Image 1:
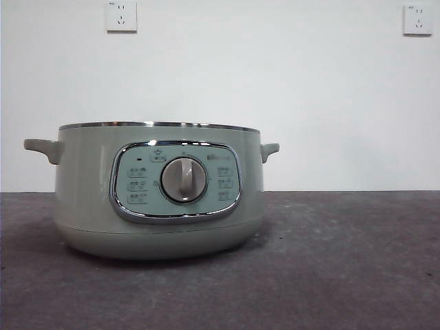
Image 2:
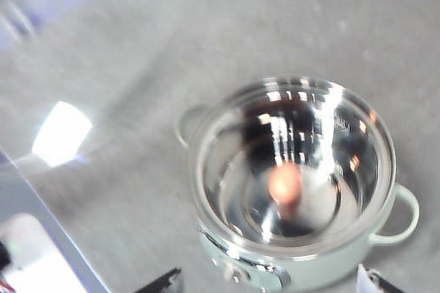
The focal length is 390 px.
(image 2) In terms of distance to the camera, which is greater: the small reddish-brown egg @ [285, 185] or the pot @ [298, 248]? small reddish-brown egg
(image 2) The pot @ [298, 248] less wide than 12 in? Yes
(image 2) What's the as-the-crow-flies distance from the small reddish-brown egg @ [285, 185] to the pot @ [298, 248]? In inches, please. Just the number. 4.2
